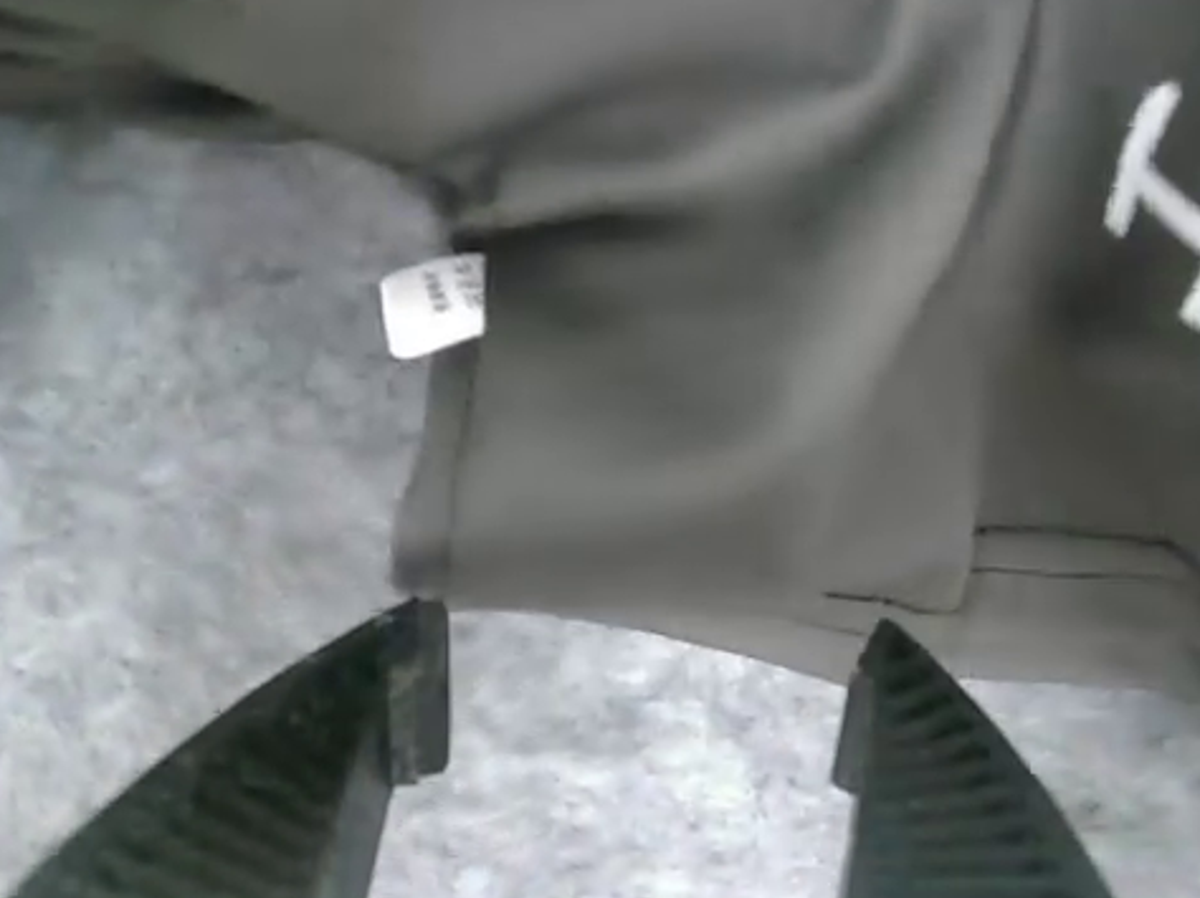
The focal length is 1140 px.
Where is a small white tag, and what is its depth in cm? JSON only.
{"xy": [434, 304], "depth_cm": 14.9}
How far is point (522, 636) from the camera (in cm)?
16.9
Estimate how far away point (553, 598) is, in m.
0.160
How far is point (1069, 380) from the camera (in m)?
0.148
